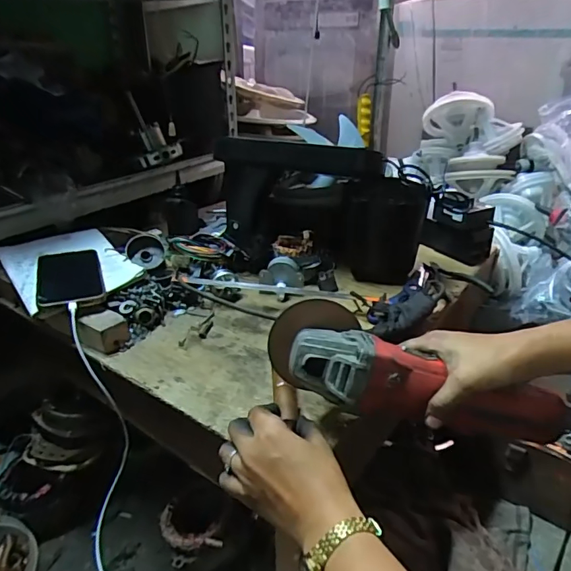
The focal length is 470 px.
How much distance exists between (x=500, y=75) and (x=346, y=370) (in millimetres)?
1239

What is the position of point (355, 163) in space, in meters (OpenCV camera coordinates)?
(0.100, -0.174, 0.665)

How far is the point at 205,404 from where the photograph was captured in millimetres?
502

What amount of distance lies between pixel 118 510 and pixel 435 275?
2.080 ft

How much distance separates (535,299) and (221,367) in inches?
25.18

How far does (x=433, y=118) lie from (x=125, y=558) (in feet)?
3.740

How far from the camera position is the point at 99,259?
702 mm

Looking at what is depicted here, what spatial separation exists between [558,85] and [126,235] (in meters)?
1.225

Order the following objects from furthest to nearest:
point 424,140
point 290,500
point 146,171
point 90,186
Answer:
point 424,140 → point 146,171 → point 90,186 → point 290,500

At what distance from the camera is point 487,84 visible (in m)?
1.296

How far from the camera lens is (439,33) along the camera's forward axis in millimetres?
1372

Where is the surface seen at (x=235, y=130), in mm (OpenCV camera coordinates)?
(-125, -385, 1154)

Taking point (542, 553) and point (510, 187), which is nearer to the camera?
point (542, 553)

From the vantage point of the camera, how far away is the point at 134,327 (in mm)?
612

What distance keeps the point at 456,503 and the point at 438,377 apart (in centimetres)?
39.2

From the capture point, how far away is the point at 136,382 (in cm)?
53.4

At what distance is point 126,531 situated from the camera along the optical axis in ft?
2.380

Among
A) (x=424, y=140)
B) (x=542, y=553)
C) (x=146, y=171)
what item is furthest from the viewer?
(x=424, y=140)

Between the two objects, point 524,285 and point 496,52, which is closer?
point 524,285

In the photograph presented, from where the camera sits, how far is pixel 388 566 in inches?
11.83

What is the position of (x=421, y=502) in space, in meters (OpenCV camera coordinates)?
(0.205, 0.325, 0.707)

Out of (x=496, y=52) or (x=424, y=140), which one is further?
(x=496, y=52)

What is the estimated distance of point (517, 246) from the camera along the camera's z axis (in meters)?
0.946
